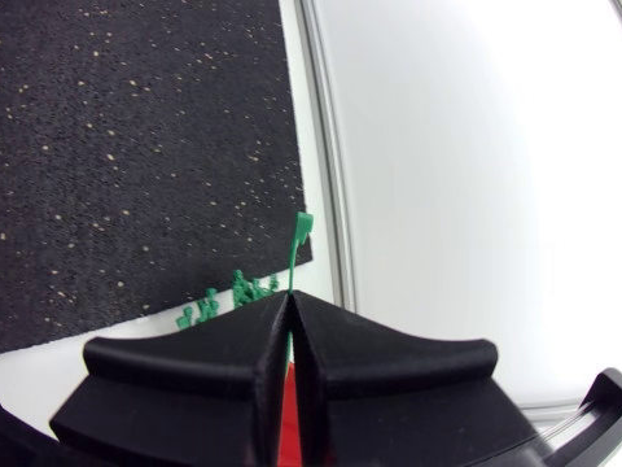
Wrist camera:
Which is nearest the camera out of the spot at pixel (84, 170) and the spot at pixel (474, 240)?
The spot at pixel (84, 170)

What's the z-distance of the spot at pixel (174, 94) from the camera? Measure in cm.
29.6cm

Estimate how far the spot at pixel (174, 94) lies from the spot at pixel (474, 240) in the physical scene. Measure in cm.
53.0cm

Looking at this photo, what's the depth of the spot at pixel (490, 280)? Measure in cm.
46.9cm

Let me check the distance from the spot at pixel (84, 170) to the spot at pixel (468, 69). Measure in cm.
60.5cm

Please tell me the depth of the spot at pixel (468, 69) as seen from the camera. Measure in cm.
42.9cm

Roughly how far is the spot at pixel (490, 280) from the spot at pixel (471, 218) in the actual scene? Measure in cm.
12.2cm

